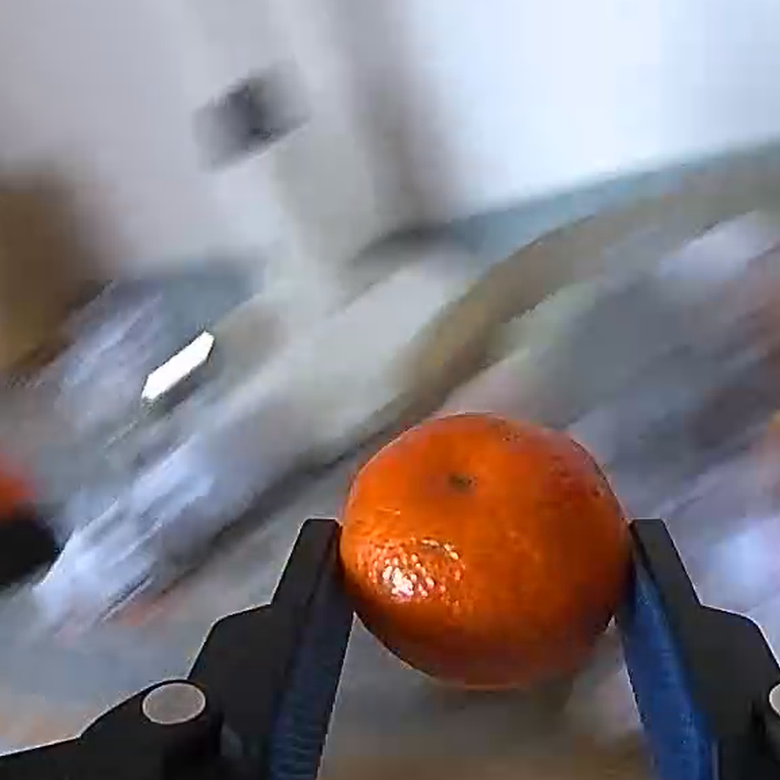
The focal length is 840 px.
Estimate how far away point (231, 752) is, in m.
0.071
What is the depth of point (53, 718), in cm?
28.1
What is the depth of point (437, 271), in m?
0.454
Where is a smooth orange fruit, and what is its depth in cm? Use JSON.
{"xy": [483, 552], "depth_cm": 9.9}
